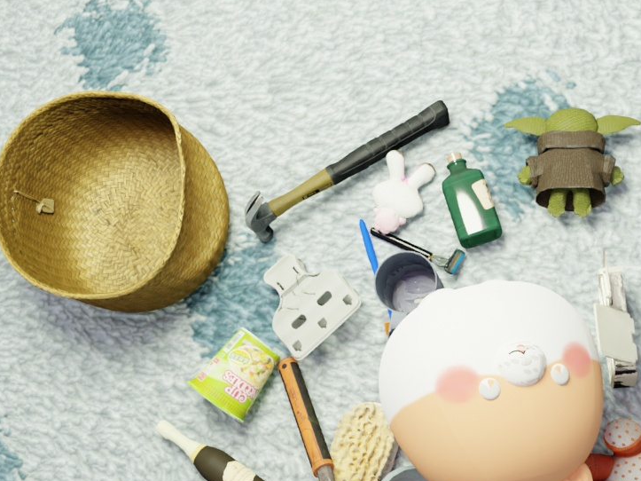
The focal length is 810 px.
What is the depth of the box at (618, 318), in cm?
99.4
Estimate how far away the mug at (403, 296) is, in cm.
109.9
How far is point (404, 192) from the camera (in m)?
1.150
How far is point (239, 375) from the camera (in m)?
1.096
